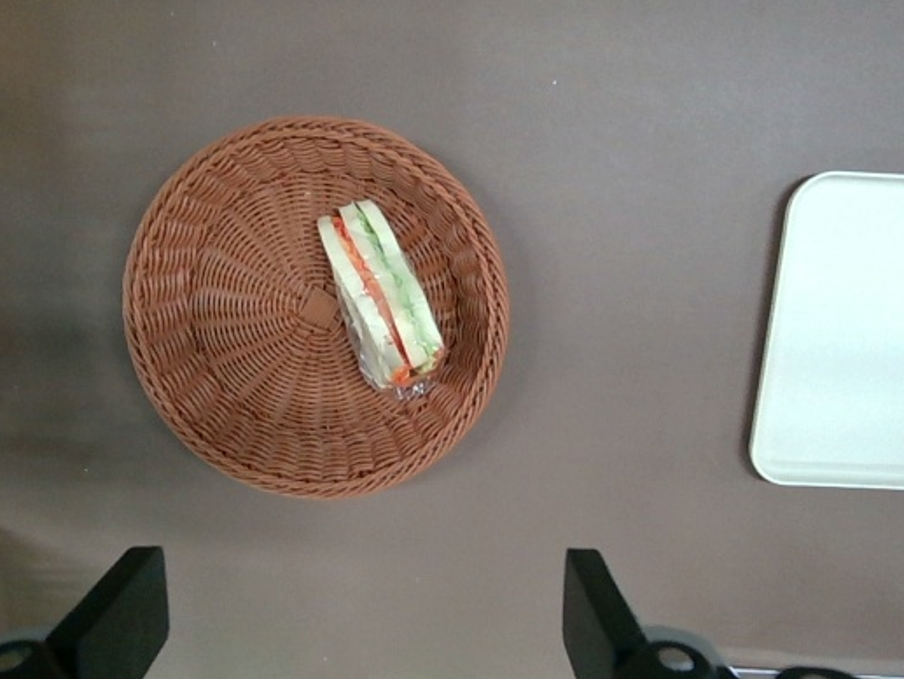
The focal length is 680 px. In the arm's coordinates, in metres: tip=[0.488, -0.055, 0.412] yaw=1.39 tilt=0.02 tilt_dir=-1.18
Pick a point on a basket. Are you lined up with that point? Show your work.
Basket: at (315, 305)
Spot straight below the gripper: (408, 341)
Error right in the picture ≈ -0.078 m
Error up in the picture ≈ 0.012 m
Picture right, in the arm's axes = (cos(yaw), sin(yaw)) = (cos(1.39), sin(1.39)) = (0.180, 0.984)
Picture up, in the arm's axes = (-sin(yaw), cos(yaw)) = (-0.984, 0.180)
Move = error right × picture right + error up × picture up = -0.078 × (0.180, 0.984) + 0.012 × (-0.984, 0.180) = (-0.026, -0.075) m
Target = tip + move = (0.488, -0.055) + (-0.026, -0.075) = (0.462, -0.130) m
Length of the move = √((-0.026)² + (-0.075)²) = 0.079 m
Lined up (within 0.02 m)? 0.079 ≥ 0.02, so no
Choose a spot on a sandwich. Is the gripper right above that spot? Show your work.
Sandwich: at (380, 298)
Spot straight below the gripper: (408, 341)
Error right in the picture ≈ -0.020 m
Error up in the picture ≈ 0.026 m
Picture right, in the arm's axes = (cos(yaw), sin(yaw)) = (cos(1.39), sin(1.39)) = (0.180, 0.984)
Picture up, in the arm's axes = (-sin(yaw), cos(yaw)) = (-0.984, 0.180)
Move = error right × picture right + error up × picture up = -0.020 × (0.180, 0.984) + 0.026 × (-0.984, 0.180) = (-0.029, -0.015) m
Target = tip + move = (0.488, -0.055) + (-0.029, -0.015) = (0.459, -0.070) m
Length of the move = √((-0.029)² + (-0.015)²) = 0.033 m
Lined up (within 0.02 m)? 0.033 ≥ 0.02, so no
